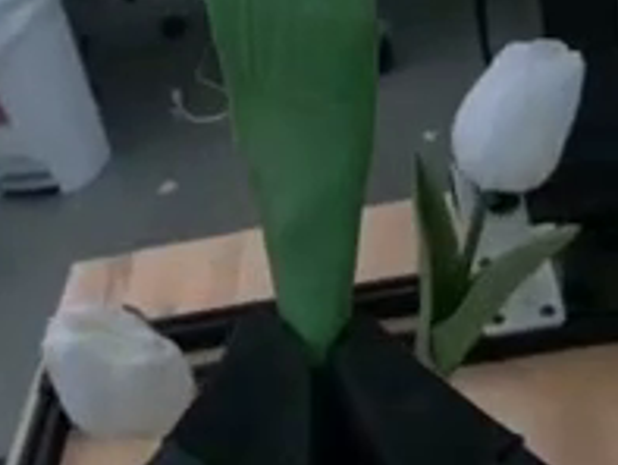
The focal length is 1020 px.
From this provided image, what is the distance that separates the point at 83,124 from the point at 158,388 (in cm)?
245.4

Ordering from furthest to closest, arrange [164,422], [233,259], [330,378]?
[233,259], [164,422], [330,378]

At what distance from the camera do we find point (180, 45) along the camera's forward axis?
3180 millimetres

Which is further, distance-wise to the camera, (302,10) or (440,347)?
(440,347)

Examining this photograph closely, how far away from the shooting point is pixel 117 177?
2631 millimetres

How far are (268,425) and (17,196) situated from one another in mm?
2718

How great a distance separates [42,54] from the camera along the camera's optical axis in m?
2.446

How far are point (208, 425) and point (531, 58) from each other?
24.3cm

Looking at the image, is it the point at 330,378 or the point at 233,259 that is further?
the point at 233,259

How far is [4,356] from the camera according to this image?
7.056 ft

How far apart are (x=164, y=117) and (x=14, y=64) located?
0.532 m

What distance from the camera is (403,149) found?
7.912 ft

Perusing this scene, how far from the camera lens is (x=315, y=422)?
0.083 metres

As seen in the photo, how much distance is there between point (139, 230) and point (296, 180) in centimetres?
235.5

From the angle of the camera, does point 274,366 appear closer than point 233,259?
Yes

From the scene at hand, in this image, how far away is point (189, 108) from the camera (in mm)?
2830

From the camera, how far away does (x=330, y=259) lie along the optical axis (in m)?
0.102

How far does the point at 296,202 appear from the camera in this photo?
10.1cm

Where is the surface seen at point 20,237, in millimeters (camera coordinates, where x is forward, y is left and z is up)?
(2516, 730, -11)

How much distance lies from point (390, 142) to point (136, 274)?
5.567ft

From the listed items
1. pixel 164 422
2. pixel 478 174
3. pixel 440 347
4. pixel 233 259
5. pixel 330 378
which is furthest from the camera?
pixel 233 259

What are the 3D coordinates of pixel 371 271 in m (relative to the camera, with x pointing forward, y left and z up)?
(0.719, -0.042, -0.027)

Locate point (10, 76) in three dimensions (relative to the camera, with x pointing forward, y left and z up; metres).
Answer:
(2.420, 0.729, 0.379)
